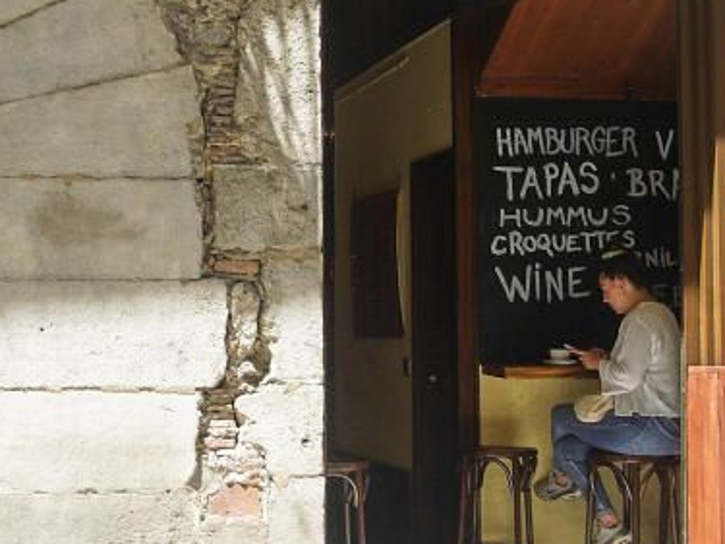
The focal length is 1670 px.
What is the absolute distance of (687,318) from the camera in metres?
7.37

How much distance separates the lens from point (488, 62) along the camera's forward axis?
904 centimetres

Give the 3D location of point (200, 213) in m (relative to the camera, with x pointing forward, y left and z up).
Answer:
(6.63, 0.65, 0.23)

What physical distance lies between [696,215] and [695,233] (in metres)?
0.08

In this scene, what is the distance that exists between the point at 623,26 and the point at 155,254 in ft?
10.9

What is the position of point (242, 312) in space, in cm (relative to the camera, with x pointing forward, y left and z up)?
(665, 48, -16)

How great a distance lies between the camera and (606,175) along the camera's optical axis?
9.18 m

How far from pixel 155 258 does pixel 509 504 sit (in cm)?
298

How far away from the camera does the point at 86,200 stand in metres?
6.55

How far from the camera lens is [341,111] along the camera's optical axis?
1159 centimetres

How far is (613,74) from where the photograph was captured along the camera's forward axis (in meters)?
9.10

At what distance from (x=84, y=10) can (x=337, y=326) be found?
5.18 metres

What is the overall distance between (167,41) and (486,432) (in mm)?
3203

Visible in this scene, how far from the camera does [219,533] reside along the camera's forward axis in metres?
6.54

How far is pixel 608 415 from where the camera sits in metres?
8.13

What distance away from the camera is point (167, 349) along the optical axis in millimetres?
6568

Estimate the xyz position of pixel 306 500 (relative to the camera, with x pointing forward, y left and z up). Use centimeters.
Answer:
(661, 22, -90)

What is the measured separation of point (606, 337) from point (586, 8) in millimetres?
1788
